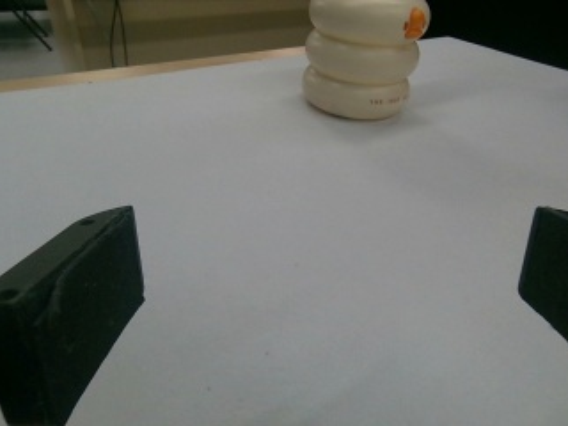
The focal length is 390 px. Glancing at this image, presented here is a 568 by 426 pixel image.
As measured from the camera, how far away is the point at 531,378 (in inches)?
6.10

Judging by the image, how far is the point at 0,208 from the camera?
21.8cm

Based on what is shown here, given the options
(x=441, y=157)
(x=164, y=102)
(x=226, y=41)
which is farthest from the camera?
(x=226, y=41)

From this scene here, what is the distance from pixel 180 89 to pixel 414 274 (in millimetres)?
295

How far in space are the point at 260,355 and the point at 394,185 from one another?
6.30 inches

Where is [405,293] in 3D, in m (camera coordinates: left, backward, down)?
(-0.060, -0.188, 0.040)

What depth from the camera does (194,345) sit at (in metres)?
0.158

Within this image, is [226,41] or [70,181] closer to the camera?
[70,181]

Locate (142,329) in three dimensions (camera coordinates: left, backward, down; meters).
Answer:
(0.059, -0.162, 0.049)

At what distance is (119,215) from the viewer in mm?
85

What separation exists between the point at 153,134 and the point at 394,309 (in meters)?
0.226

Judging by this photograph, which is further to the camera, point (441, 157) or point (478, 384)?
point (441, 157)

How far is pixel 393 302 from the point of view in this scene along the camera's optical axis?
182 mm

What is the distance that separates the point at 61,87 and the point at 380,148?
0.302m

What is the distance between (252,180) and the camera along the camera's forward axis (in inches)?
10.22

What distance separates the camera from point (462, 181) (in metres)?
0.277

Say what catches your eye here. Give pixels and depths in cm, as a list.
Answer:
- holder (361, 59): 31.5 cm

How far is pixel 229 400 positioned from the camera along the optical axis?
14.1 centimetres
